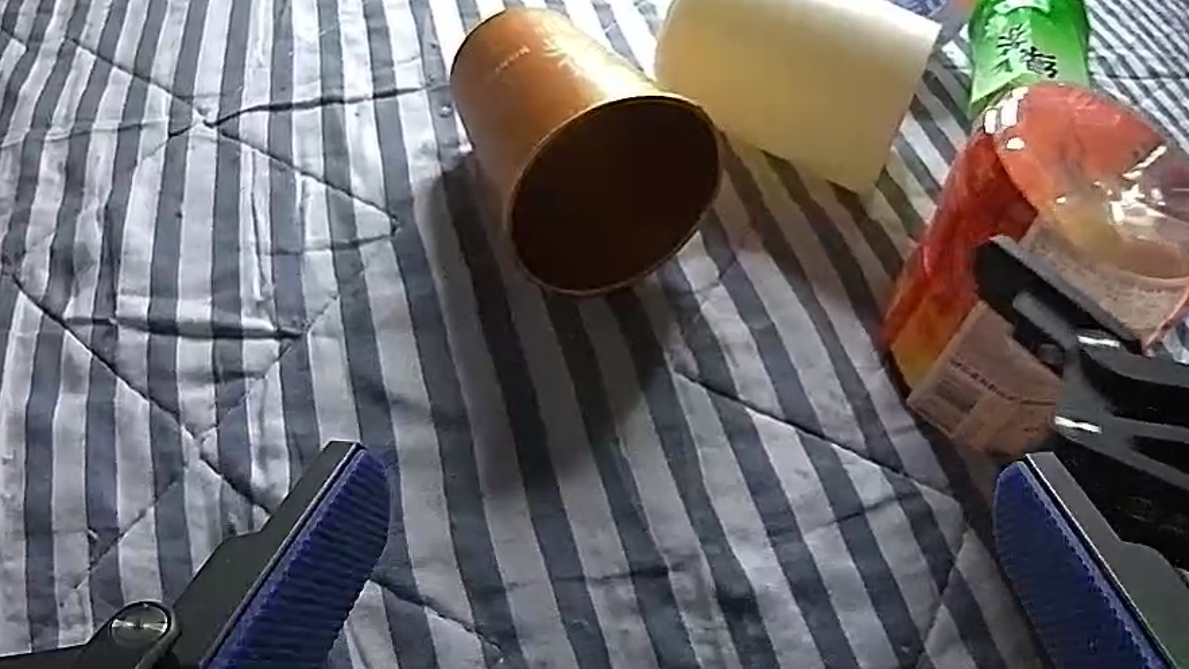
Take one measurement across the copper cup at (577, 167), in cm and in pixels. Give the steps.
True span ≈ 9.5 cm
Edges: (450, 84), (686, 238)
Span in pixels = √((686 - 450)² + (238 - 84)²) = 282 px
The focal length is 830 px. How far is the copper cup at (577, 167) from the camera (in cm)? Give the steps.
Distance from the camera = focal length × true span / span in pixels = 830 × 9.5 / 282 = 28.0 cm
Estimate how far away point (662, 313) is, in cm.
26.8
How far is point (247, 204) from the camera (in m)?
0.260
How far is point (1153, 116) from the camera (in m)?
0.439
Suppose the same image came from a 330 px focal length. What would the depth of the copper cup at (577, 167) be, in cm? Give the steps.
Distance from the camera = focal length × true span / span in pixels = 330 × 9.5 / 282 = 11.1 cm
